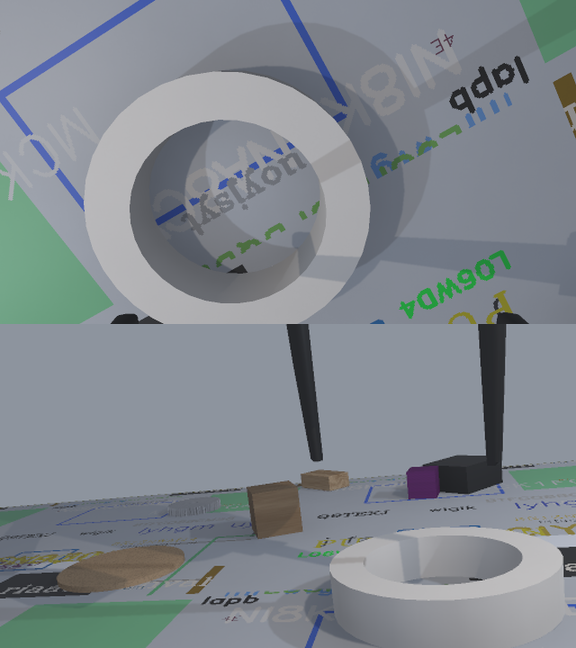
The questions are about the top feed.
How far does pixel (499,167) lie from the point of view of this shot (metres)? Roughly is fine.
0.18 m
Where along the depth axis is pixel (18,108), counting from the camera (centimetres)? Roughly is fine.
17 cm
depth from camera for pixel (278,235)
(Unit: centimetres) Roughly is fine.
18 cm
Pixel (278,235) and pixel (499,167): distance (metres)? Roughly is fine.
0.10 m
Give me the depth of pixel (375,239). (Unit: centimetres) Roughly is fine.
18 cm
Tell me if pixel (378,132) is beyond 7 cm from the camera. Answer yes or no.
yes
